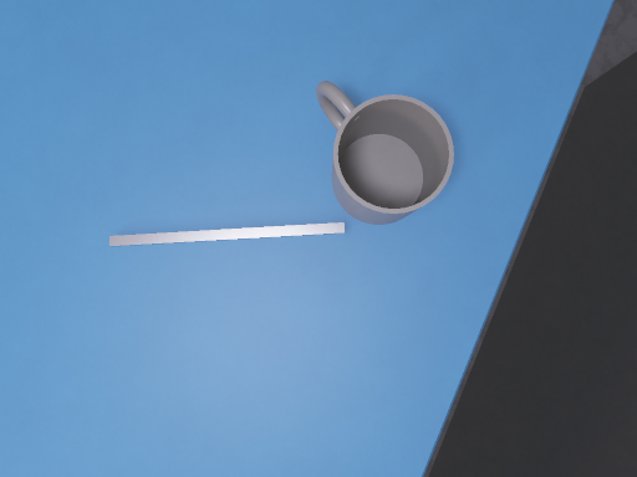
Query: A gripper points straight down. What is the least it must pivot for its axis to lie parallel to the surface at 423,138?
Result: 0°
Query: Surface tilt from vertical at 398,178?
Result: 90°
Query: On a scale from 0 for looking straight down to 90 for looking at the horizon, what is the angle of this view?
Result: 3°
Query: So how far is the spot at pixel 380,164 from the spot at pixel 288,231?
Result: 90 mm
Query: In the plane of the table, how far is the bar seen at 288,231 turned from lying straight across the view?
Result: 3°
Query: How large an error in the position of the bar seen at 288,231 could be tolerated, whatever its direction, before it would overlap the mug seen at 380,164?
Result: 8 mm
